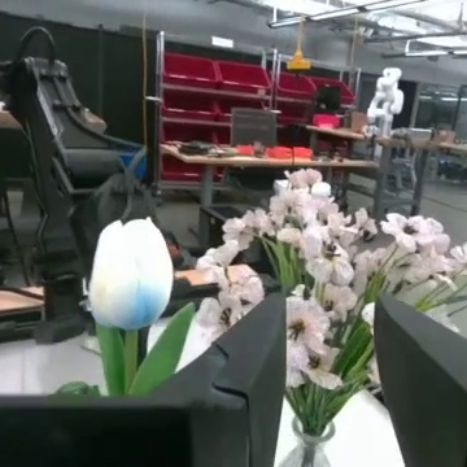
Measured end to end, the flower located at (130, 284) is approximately 4 centimeters.
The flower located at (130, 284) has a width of 3 centimeters.
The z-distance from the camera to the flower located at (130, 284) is 17 centimeters.
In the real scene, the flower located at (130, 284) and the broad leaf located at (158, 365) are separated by 3 centimeters, point to point.
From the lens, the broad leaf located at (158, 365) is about 16 centimeters away.
